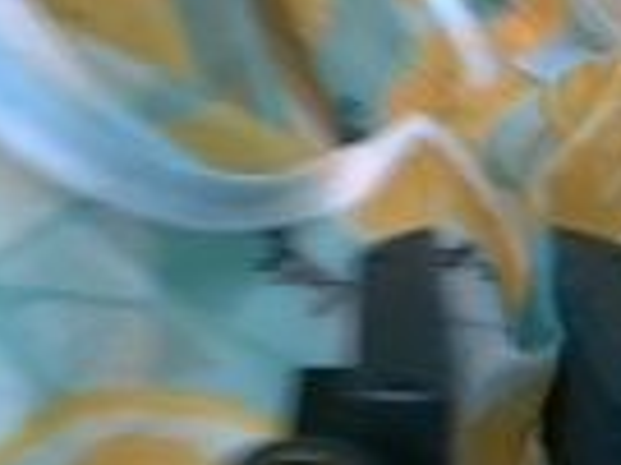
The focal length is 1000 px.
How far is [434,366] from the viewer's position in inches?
3.12

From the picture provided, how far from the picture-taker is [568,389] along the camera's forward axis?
85mm

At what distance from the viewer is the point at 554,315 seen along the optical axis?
92 mm

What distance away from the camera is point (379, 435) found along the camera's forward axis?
7.5 centimetres
